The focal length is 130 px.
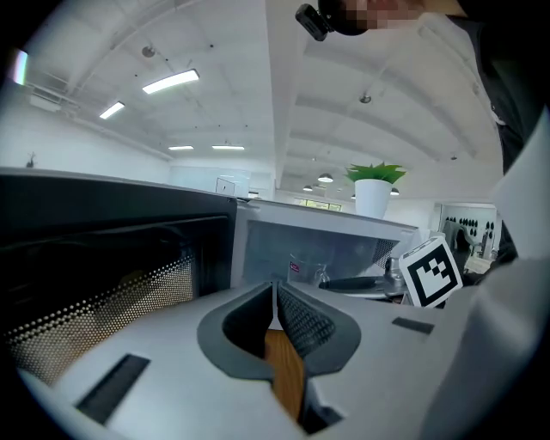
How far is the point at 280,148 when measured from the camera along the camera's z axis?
2.632m

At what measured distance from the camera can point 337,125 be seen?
315.4 centimetres

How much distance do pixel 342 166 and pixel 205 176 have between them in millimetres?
6030

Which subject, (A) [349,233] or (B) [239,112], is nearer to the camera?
(A) [349,233]

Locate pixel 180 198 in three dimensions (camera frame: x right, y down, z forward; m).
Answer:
(-0.062, -0.014, 0.073)

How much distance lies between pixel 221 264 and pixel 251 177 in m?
5.898

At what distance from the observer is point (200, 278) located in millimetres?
134

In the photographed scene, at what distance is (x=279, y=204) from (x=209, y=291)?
153 mm

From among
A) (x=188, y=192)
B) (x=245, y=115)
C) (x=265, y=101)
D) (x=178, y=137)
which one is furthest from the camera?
(x=178, y=137)

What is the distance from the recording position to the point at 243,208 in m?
0.179

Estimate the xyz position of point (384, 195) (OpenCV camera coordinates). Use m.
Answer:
(0.291, -0.064, 0.283)

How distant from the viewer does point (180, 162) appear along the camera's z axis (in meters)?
5.058

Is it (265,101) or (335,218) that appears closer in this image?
(335,218)

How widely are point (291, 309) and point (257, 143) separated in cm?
589.5

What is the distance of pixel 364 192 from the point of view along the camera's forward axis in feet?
1.029

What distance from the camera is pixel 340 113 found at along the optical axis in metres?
2.704

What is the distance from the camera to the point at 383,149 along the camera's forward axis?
11.545 ft

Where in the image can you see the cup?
(311, 268)
